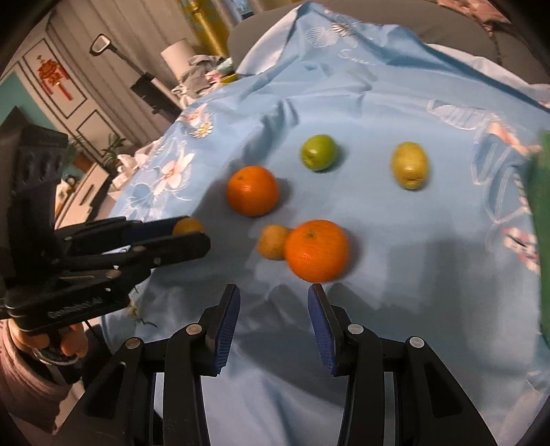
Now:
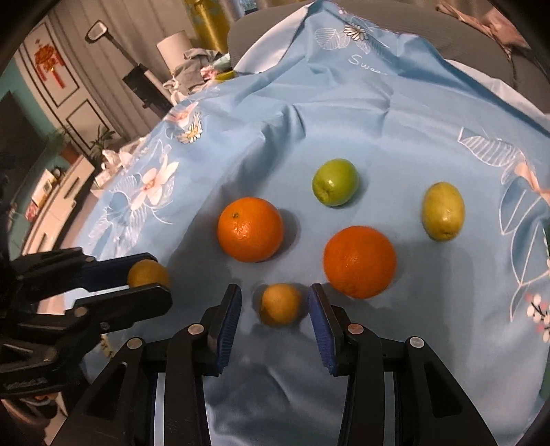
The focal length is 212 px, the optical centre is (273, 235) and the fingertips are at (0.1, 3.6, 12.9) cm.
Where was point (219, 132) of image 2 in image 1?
[226, 126]
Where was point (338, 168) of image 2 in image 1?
[318, 140]
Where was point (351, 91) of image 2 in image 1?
[335, 82]
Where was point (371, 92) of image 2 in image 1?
[353, 80]
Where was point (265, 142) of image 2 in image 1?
[264, 129]
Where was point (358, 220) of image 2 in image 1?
[339, 180]
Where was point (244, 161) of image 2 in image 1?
[247, 145]
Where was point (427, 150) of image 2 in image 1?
[400, 122]
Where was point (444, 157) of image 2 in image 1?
[416, 126]
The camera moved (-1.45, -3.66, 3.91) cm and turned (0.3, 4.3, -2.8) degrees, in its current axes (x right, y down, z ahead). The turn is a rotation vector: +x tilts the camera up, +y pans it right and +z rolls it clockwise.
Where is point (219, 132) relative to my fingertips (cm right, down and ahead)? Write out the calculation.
In image 1: (226, 126)
Lens distortion: too large to triangulate
Depth ~ 23.4 cm
Right of the camera ~ -6.8 cm
Down from the camera ~ -12.7 cm
Offset = (right, down, depth) - fingertips = (-6.8, -12.7, 23.4) - (0.1, 3.6, 12.9) = (-6.9, -16.3, 10.5) cm
If I closed now, would that point be between the fingertips? no
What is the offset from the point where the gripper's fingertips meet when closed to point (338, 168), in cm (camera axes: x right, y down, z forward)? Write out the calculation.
In image 1: (318, 140)
Lens distortion: small
Without the rotation = (318, 140) rotated by (-0.3, -4.3, 2.8) degrees = (306, 145)
Shift in x = 306 - 338 = -32 px
Pixels from centre = 306 - 273 = 33 px
Depth = (focal length * move right - pixels from centre * move ahead) / shift = (212 * (-1.45) - 33 * 3.91) / (-32) = (-307.4 - 129.03) / (-32) = -436.43 / (-32) = 13.6 cm
Right of the camera ~ 4.4 cm
Down from the camera ~ -4.6 cm
Offset = (right, down, depth) - fingertips = (4.4, -4.6, 13.6) - (0.1, 3.6, 12.9) = (4.3, -8.2, 0.7) cm
If I closed now, would that point be between the fingertips? no
